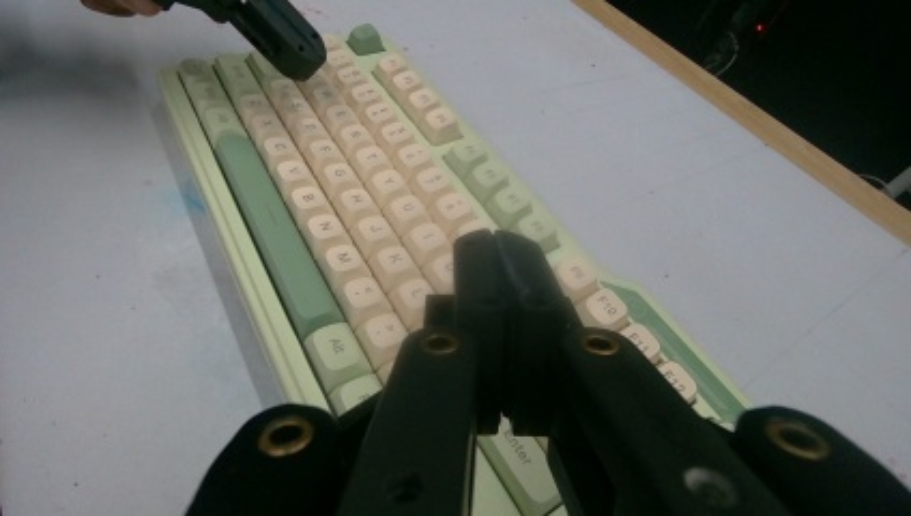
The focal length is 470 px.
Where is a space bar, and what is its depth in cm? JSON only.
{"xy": [308, 302], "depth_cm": 17.9}
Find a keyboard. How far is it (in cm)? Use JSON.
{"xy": [349, 177], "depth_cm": 22.2}
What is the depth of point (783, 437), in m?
0.057
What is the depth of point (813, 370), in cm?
24.2
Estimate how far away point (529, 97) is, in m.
0.357
